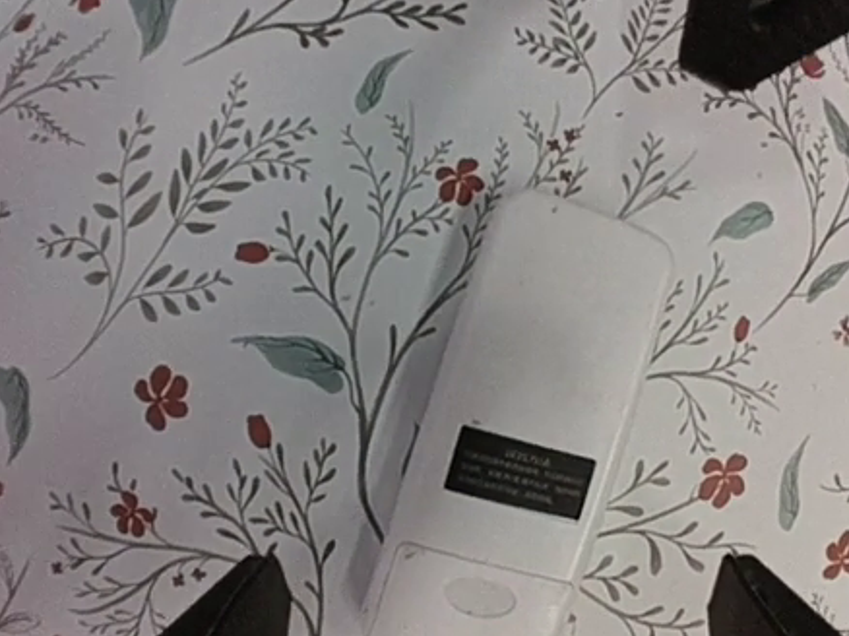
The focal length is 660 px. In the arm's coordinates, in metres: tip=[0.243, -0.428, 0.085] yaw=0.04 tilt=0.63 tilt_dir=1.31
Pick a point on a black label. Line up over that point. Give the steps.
Black label: pixel (501, 470)
Spot straight below the gripper: (446, 510)
Offset right in the image ≈ 0.013 m
Offset up in the image ≈ 0.010 m
Image right, in the arm's axes = (cos(yaw), sin(yaw)) = (cos(0.04), sin(0.04)) = (0.999, 0.040)
Image up, in the arm's axes = (-sin(yaw), cos(yaw)) = (-0.040, 0.999)
Move = offset right × image right + offset up × image up = 0.013 × (0.999, 0.040) + 0.010 × (-0.040, 0.999) = (0.013, 0.011) m
Target = tip + move = (0.243, -0.428) + (0.013, 0.011) = (0.256, -0.417) m
Length of the move = √(0.013² + 0.011²) = 0.017 m
Lined up before moving (within 0.02 m)? 0.017 < 0.02, so yes
